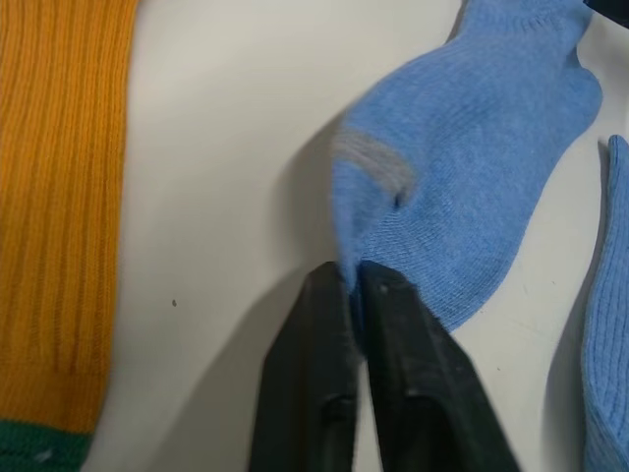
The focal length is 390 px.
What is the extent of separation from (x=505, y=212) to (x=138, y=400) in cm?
11.9

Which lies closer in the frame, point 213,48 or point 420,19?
point 213,48

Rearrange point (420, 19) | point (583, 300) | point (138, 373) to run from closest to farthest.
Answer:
point (138, 373) → point (583, 300) → point (420, 19)

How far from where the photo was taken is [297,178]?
0.114 m

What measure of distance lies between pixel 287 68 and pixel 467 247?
8.3 centimetres

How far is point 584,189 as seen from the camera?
6.62 inches

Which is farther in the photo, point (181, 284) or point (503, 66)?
point (503, 66)

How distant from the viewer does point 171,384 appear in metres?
0.085

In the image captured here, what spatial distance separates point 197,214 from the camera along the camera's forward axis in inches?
4.02

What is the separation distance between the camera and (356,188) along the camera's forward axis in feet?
0.340

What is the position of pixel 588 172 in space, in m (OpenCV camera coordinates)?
(0.124, -0.028, 0.175)

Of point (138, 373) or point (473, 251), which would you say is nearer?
point (138, 373)

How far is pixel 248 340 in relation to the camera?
0.309 feet

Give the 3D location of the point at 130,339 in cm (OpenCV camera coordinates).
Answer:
(-4.1, 2.3, 8.5)

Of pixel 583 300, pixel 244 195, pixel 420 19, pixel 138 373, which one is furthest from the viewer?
pixel 420 19

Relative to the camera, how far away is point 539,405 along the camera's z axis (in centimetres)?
11.5

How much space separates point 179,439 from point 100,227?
0.050 metres

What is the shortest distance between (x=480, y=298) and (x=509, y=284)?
19 mm

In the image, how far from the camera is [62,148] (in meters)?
0.091

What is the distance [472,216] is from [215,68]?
0.093 m

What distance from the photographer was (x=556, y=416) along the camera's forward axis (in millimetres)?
116

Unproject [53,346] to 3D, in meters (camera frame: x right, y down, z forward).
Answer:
(-0.052, 0.022, 0.077)

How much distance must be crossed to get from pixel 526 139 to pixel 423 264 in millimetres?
73
